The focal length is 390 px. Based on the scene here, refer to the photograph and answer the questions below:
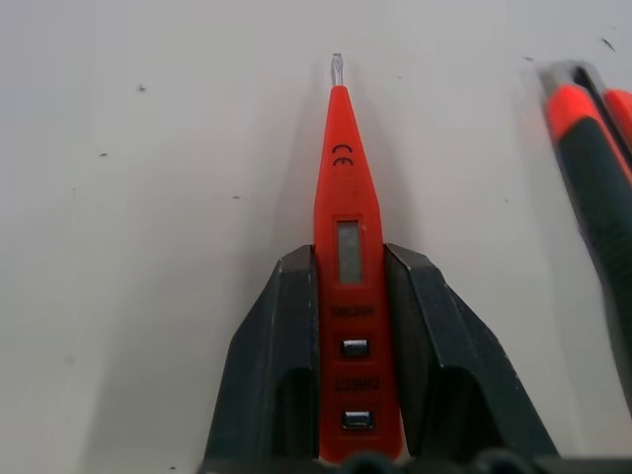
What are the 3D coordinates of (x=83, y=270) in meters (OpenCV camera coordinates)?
(-0.058, 0.008, 0.096)

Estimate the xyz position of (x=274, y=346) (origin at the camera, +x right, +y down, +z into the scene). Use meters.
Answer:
(-0.007, 0.017, 0.063)

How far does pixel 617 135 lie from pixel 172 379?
13.8 centimetres

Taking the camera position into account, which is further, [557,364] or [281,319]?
[557,364]

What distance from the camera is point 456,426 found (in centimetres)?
6.3

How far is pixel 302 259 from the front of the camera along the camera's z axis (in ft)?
0.283

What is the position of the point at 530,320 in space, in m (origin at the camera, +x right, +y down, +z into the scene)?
(0.053, 0.020, 0.095)

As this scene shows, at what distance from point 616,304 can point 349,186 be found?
71 mm

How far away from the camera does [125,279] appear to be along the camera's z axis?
96 millimetres

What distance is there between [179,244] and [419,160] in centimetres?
7.1

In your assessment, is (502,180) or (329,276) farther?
(502,180)

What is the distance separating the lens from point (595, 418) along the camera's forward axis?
0.086 meters

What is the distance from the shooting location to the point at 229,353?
0.066 meters

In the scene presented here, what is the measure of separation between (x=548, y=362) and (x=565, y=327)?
11 millimetres

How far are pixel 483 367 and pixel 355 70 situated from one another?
98 millimetres

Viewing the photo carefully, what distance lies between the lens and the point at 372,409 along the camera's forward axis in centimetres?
7.7

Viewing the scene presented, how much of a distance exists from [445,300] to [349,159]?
0.043 metres

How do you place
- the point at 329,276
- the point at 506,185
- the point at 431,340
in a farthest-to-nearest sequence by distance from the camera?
the point at 506,185
the point at 329,276
the point at 431,340

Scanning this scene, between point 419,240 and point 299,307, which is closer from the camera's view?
point 299,307

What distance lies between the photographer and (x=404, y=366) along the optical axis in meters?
0.074

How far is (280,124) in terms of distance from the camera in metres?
0.116

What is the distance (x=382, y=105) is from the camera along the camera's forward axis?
12.0 cm

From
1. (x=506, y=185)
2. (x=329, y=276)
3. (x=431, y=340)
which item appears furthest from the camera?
(x=506, y=185)
